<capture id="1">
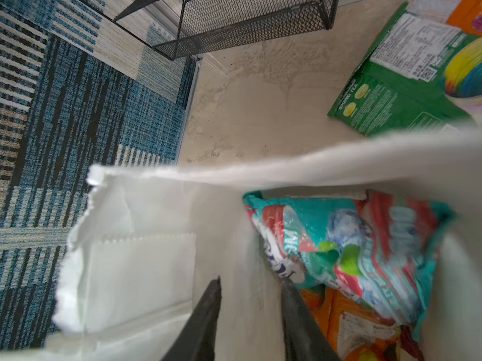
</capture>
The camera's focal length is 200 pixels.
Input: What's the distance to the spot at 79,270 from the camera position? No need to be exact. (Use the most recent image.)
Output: 3 in
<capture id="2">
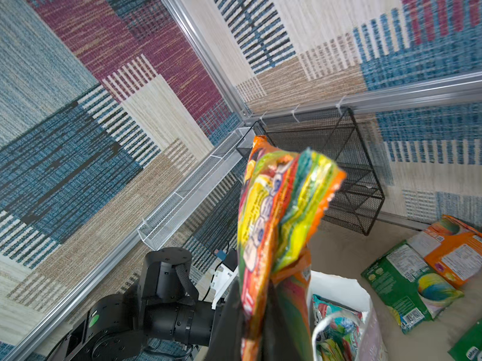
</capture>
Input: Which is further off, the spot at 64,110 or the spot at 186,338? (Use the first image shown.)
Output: the spot at 64,110
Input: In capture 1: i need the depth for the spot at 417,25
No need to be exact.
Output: 9 in
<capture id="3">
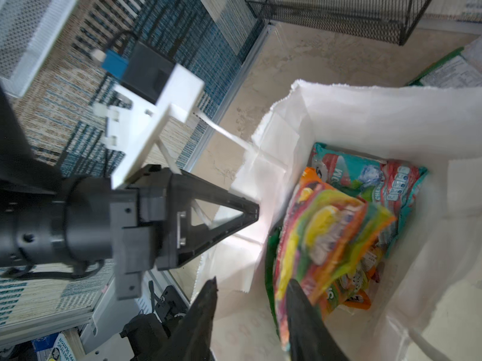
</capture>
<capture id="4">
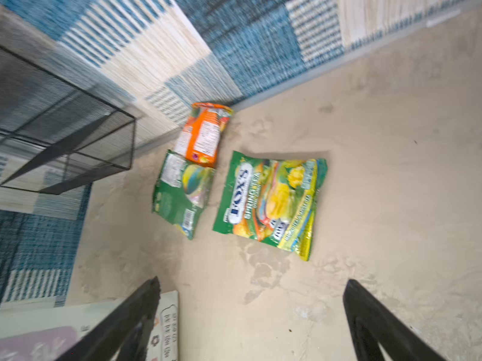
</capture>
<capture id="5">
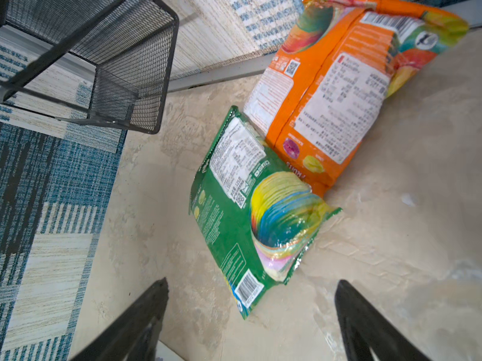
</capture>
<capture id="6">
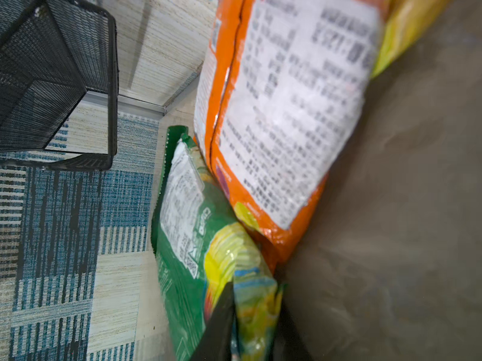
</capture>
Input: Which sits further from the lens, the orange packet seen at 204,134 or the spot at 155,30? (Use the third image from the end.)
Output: the orange packet seen at 204,134
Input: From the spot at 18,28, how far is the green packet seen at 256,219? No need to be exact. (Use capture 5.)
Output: 19 in
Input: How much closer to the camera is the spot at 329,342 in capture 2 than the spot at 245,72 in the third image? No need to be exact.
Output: 8 in
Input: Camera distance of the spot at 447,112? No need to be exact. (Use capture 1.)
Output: 8 in
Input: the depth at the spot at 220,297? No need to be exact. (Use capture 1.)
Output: 4 in
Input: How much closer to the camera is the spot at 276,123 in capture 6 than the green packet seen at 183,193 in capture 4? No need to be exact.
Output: 14 in
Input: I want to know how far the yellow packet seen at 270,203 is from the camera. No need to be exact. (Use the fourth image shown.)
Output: 12 in
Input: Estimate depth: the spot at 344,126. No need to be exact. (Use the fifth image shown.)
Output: 6 in
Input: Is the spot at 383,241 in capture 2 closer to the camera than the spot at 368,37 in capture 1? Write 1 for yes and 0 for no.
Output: 0
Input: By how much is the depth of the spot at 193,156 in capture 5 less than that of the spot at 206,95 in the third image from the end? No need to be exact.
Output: 6 in
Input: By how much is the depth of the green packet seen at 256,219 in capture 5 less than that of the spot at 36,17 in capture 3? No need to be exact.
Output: 5 in
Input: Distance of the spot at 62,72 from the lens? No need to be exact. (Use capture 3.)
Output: 15 in
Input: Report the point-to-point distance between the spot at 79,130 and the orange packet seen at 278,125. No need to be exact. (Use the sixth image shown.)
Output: 24 in
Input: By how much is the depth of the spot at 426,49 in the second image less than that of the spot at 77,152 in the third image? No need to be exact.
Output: 6 in
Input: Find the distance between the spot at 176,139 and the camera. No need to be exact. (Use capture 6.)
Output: 6 in
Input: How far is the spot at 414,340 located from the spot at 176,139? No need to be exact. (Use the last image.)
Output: 6 in
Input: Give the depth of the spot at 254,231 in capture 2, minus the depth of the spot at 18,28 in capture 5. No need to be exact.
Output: -11 in
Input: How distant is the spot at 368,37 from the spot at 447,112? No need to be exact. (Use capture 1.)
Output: 6 in
